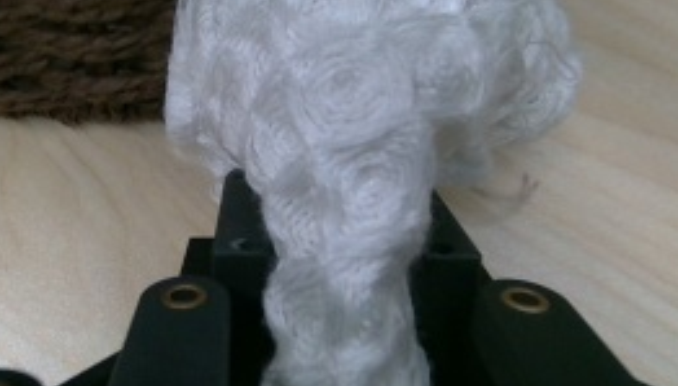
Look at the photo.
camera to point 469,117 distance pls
0.070 metres

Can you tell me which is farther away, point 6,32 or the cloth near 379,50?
point 6,32

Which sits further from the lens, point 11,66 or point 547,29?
point 11,66

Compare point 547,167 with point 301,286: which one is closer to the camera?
point 301,286

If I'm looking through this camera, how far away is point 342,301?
0.069 metres

